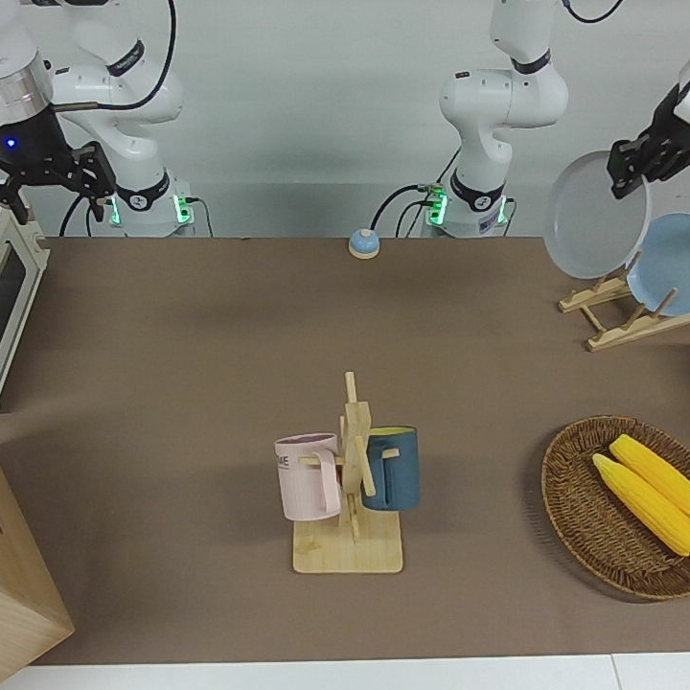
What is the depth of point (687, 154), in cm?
78.1
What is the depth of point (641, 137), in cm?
74.7
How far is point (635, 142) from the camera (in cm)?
74.8
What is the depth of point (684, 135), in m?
0.704
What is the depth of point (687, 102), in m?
0.635
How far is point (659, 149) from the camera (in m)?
0.749
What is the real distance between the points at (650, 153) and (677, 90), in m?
0.082
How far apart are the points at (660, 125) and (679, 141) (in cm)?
3.0
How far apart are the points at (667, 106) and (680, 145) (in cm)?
4.9
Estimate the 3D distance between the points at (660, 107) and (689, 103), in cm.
9.4
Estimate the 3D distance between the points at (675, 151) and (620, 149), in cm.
7.2
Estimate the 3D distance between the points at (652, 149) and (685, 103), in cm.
11.6
